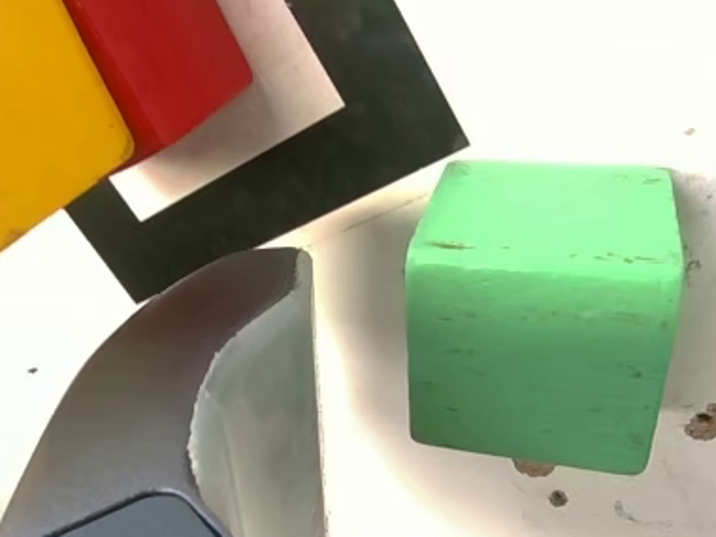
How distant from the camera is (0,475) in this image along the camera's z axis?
0.828 ft

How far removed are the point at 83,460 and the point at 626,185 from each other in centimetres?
10.1

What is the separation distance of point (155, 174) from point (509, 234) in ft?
0.29

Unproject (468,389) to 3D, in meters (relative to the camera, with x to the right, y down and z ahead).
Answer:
(0.019, 0.021, 0.125)

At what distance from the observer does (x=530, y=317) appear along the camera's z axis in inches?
4.55

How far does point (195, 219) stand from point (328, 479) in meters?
0.08

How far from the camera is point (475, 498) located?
0.633 feet

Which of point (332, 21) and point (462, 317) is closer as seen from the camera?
point (462, 317)

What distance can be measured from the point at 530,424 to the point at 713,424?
2.39 inches

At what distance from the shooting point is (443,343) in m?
0.12

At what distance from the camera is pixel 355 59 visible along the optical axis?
144 millimetres

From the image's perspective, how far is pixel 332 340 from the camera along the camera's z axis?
0.589 ft

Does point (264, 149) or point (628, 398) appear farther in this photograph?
point (264, 149)

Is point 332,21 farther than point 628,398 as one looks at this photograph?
Yes

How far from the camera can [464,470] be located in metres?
0.19

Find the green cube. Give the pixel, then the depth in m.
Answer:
[547, 313], 0.114 m

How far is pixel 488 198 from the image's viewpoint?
132 millimetres

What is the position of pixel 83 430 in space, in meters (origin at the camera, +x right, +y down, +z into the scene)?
(-0.031, 0.018, 0.080)
